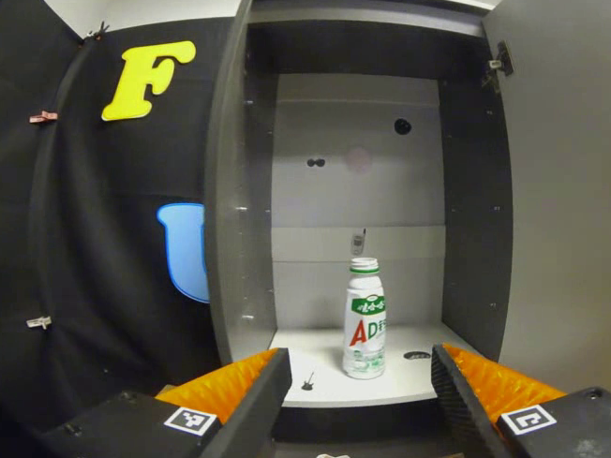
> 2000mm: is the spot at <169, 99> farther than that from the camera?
No.
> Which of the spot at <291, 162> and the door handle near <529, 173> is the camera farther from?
Not visible.
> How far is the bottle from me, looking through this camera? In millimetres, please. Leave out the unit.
367
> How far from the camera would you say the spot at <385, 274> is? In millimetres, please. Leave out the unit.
577
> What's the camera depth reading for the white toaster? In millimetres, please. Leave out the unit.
Not in frame.
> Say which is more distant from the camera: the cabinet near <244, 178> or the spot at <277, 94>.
spot at <277, 94>
